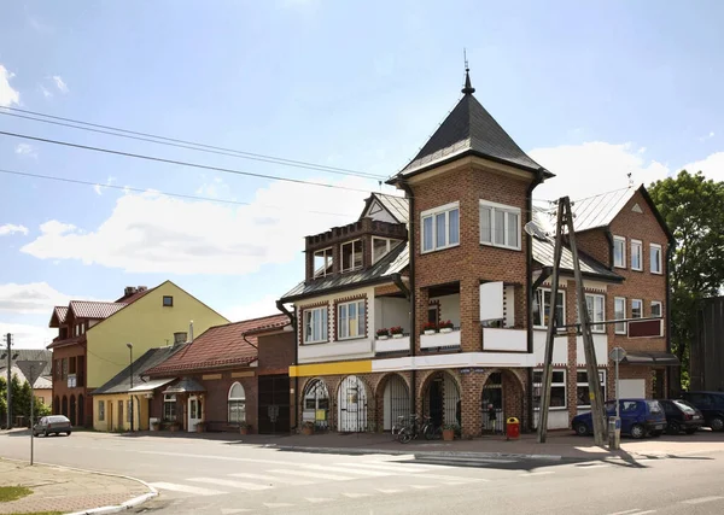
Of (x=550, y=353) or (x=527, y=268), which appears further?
(x=527, y=268)

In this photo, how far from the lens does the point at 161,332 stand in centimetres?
6141

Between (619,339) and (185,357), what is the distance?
25.0m

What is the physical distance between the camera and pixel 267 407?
130 feet

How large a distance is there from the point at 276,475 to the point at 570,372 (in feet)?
60.0

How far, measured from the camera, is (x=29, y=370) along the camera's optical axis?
77.0 ft

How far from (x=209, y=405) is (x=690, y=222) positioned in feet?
95.3

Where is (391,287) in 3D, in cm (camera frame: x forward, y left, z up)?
(3288, -116, -119)

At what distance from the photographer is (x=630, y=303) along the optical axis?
3828 centimetres

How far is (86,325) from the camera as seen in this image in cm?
6156

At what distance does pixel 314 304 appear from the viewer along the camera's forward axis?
37.3 metres

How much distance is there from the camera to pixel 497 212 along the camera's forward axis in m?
30.9

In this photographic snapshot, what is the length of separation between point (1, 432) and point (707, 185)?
50280mm

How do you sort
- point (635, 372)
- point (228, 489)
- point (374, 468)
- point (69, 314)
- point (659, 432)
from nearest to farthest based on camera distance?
point (228, 489) → point (374, 468) → point (659, 432) → point (635, 372) → point (69, 314)

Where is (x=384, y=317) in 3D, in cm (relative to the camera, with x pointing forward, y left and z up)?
(3397, -91, -245)

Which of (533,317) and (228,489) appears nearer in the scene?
(228,489)

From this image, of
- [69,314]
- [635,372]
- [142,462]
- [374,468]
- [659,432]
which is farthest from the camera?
[69,314]

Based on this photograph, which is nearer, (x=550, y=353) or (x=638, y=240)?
(x=550, y=353)

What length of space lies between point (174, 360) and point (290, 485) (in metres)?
35.5

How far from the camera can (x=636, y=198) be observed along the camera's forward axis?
39406 mm

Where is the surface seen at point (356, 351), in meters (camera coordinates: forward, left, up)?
(34.31, 0.22, -3.87)

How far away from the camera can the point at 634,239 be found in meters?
39.2

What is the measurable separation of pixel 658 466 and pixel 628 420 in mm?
10391
